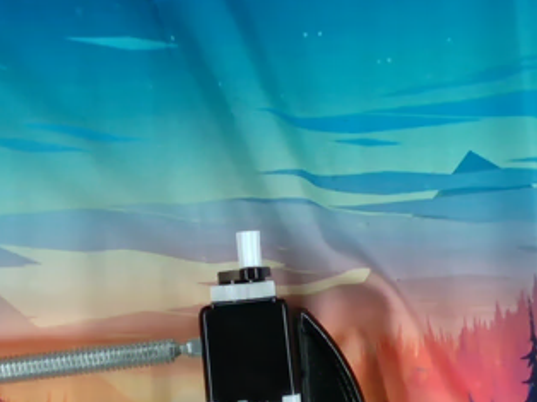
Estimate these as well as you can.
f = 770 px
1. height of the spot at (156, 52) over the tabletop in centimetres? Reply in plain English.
Its height is 0.0 centimetres.
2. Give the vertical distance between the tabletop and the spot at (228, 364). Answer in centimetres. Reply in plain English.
It's 7.9 centimetres up.
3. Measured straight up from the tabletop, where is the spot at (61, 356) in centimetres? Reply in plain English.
Its height is 1.6 centimetres.
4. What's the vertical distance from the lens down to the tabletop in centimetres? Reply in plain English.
The camera is at 44.7 centimetres.
